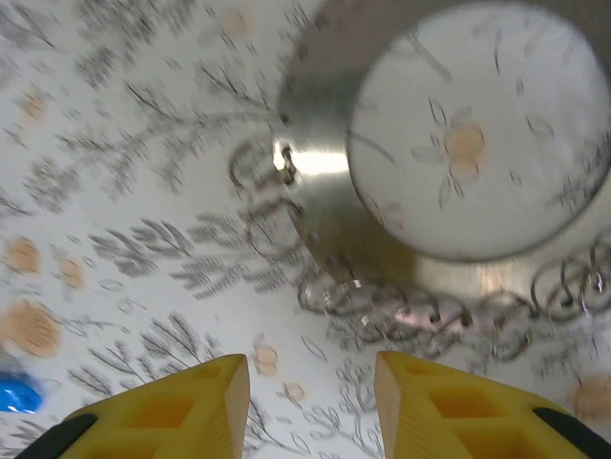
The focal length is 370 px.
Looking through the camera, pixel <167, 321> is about 16.7cm away.
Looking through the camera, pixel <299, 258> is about 14.9cm away.
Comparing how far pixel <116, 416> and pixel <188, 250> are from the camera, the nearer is pixel <116, 416>.
